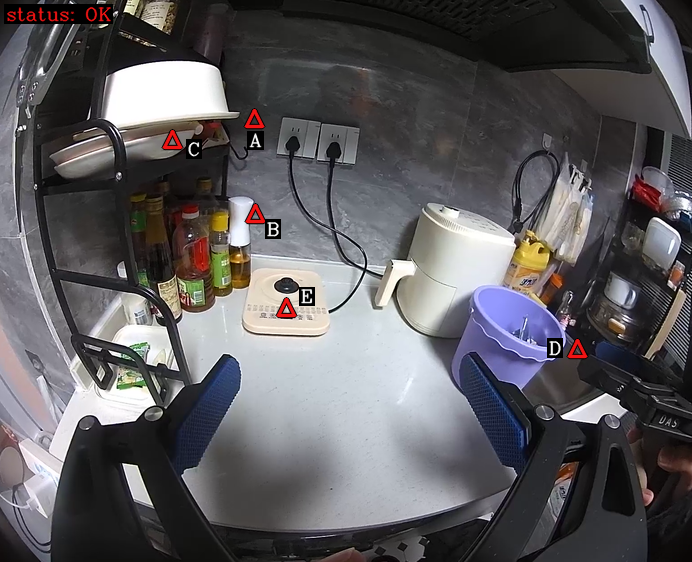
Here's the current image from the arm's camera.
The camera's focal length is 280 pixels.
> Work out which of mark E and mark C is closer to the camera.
mark C
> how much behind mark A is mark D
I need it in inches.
4.3 inches
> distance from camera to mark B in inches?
24.4 inches
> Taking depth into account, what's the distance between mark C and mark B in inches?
15.3 inches
